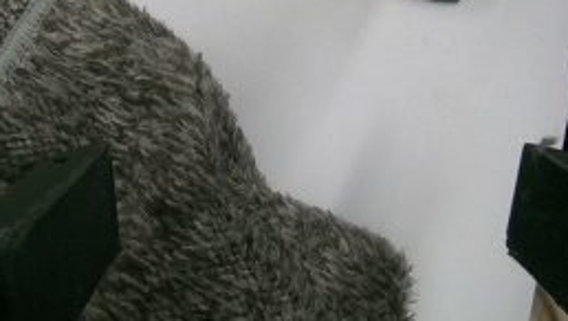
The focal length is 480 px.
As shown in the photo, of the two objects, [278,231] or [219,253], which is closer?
[219,253]

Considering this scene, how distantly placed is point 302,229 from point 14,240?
0.272ft

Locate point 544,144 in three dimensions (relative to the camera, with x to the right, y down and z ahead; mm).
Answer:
(105, -7, 195)

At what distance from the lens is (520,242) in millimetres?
92

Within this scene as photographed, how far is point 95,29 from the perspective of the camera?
13.1cm

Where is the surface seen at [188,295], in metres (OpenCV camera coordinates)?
(-0.021, 0.029, 0.105)

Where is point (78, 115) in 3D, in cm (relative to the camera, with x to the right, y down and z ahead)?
(-5.4, -1.2, 12.3)

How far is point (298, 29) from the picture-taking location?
198mm

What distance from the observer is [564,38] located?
21.7cm

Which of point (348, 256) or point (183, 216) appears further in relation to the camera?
point (348, 256)

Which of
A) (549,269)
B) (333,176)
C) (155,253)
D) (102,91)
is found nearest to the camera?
(549,269)

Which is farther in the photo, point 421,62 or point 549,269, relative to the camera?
point 421,62

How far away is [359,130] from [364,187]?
0.023 meters

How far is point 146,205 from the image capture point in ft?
0.373

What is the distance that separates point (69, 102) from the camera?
0.402 feet

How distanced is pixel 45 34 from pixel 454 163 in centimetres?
14.8

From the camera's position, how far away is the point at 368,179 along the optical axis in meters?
0.178

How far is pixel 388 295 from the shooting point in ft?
0.419

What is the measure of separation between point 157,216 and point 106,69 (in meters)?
0.046

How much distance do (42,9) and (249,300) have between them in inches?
3.82

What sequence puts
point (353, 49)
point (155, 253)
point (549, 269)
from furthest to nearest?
point (353, 49)
point (155, 253)
point (549, 269)

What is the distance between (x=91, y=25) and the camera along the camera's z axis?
131 mm

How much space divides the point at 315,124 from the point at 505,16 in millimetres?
108
